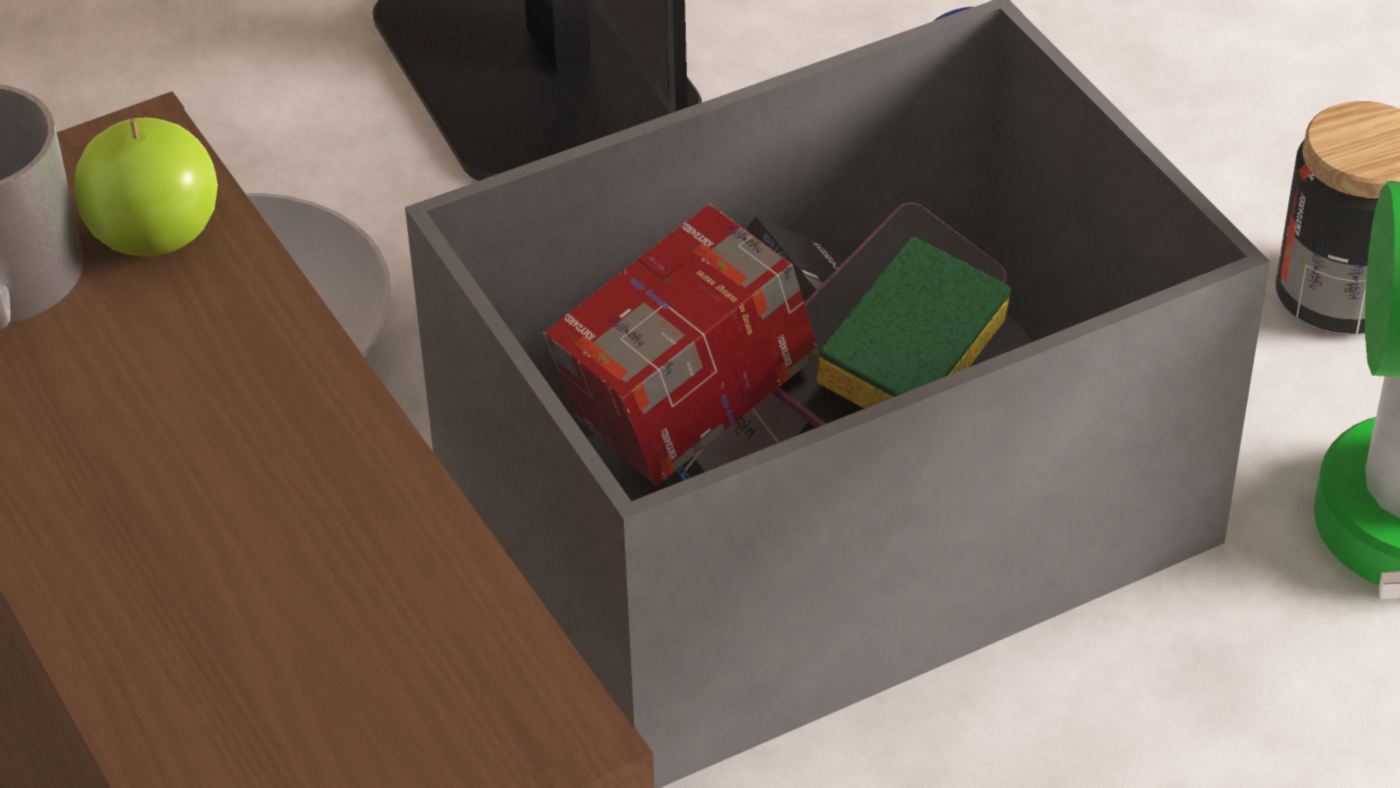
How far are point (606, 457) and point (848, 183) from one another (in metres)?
0.216

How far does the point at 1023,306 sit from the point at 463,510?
2.042 feet

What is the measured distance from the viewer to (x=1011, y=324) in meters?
1.835

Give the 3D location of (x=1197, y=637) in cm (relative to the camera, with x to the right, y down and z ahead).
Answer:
(27.8, 13.6, 165.8)

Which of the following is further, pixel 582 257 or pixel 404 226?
pixel 404 226

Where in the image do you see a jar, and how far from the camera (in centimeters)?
(1336,213), 175.8 centimeters

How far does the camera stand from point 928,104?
1.731 metres

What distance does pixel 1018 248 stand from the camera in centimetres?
179.6

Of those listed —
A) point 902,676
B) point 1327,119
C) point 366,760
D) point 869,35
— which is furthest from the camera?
point 869,35

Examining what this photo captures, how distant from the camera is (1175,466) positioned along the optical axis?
163.3cm

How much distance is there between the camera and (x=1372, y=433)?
5.509 feet

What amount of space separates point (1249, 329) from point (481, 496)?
0.434 metres

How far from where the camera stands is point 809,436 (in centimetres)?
146.7

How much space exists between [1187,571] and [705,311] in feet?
1.162

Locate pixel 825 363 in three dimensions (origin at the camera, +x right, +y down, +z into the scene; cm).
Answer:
(6.6, -1.6, 156.3)

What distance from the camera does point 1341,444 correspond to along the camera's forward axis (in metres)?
1.713

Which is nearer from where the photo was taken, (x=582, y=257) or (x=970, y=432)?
(x=970, y=432)

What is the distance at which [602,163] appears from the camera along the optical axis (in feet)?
5.356
